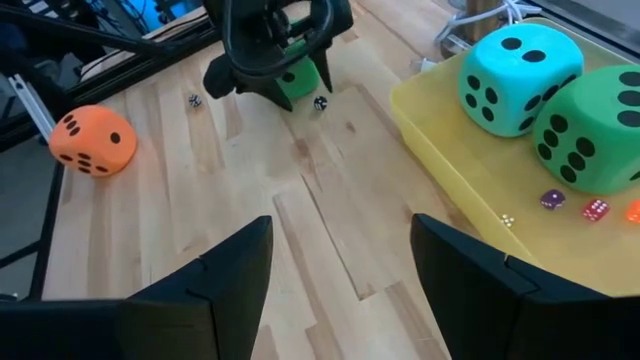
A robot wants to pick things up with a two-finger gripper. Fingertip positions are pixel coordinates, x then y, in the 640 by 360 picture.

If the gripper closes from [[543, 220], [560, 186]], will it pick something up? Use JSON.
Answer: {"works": true}

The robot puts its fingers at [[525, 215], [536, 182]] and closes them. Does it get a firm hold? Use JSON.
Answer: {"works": false, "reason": "slips"}

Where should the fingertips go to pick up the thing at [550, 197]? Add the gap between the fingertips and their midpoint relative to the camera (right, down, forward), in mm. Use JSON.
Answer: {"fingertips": [[533, 217], [569, 188]], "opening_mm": 46, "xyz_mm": [214, 21, 298]}

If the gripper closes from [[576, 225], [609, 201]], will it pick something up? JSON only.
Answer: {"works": true}

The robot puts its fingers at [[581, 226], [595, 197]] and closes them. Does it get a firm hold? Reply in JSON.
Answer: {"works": true}

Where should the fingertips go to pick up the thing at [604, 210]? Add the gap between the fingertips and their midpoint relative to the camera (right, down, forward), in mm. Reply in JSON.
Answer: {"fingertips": [[574, 201], [612, 225]], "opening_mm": 32, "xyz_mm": [240, 29, 283]}

